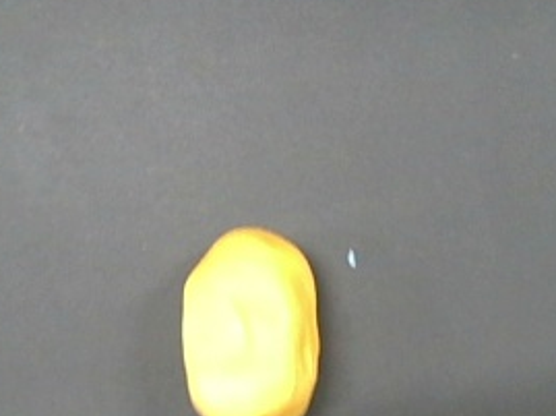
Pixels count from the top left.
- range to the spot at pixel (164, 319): 38.3 cm.
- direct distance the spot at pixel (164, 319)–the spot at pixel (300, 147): 10.5 cm.
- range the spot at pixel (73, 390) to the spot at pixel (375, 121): 19.4 cm.
